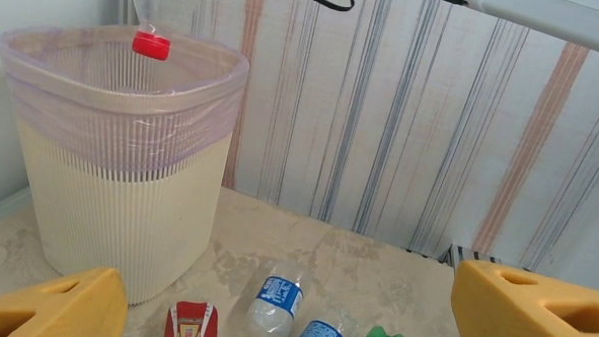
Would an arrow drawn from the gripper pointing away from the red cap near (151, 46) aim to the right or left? Right.
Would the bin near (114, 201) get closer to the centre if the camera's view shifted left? Yes.
